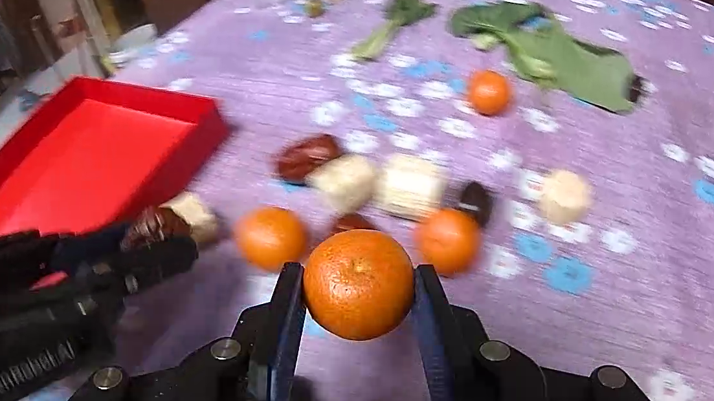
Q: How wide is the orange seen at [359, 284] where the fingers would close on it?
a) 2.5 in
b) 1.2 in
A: b
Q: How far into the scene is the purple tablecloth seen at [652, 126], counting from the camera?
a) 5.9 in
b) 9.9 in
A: b
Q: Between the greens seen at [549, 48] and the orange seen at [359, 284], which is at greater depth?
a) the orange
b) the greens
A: b
